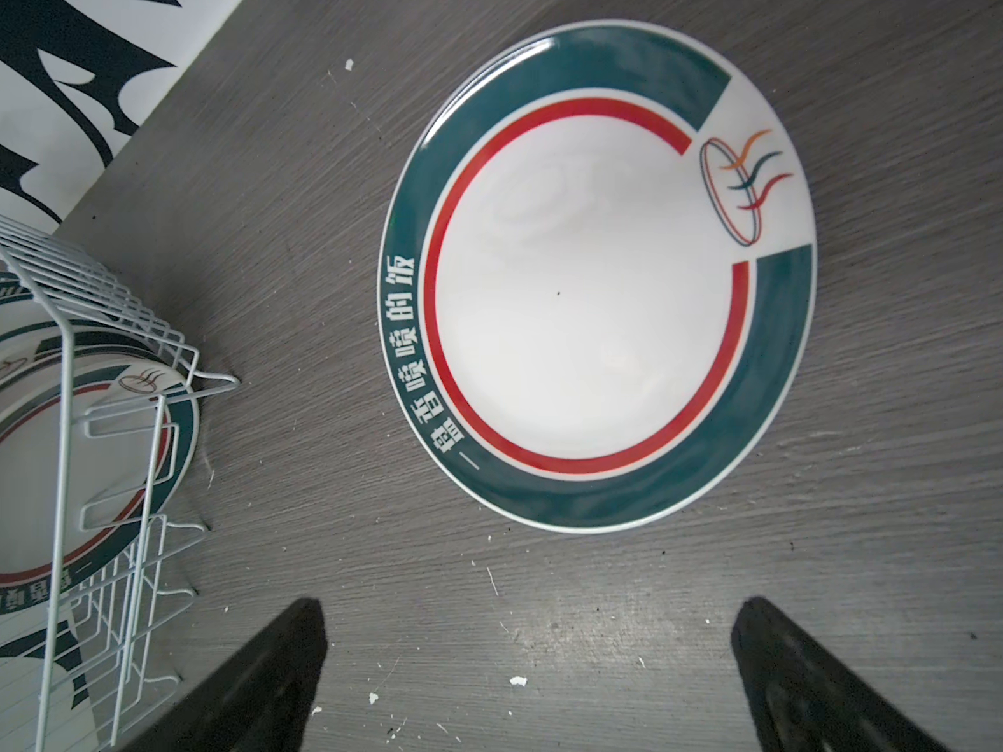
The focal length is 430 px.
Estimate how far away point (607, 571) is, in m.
0.229
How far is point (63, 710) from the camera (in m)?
0.597
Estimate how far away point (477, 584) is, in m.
0.269
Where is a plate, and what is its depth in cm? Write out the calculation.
Pixel: (596, 263)
Edge pixels: (379, 276), (814, 276)
Span in the image = 814 - 379 = 435 px
True span ≈ 20.1 cm
Depth = focal length × true span / span in the image = 430 × 20.1 / 435 = 19.9 cm
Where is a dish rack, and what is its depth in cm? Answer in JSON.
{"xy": [99, 654], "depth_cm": 55.2}
